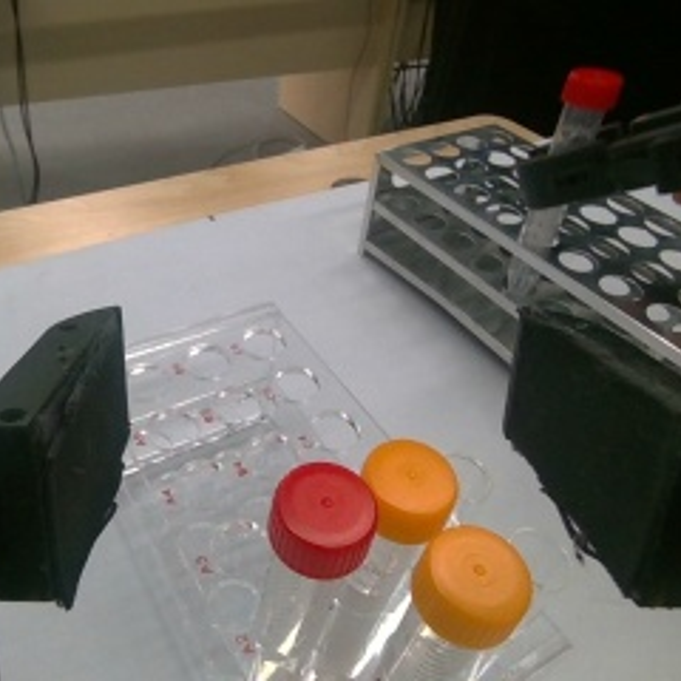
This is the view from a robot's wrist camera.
1. The red screw cap @ 324,503 stays where it is. Does the orange cap @ 469,588 need to be moved left or right to reach it?
left
2. Looking at the gripper camera image, is the red screw cap @ 324,503 wider than 3 centimeters?
nope
